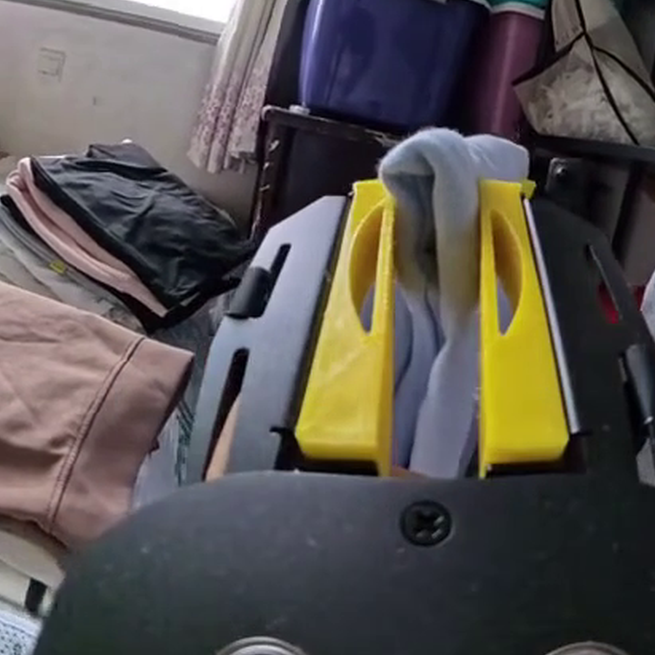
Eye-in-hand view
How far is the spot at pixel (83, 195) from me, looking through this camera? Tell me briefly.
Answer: The spot at pixel (83, 195) sits about 67.9cm away.
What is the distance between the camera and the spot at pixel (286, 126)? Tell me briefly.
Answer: Close to 83.6cm.
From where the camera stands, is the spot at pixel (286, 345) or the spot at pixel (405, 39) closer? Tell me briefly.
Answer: The spot at pixel (286, 345) is in front.
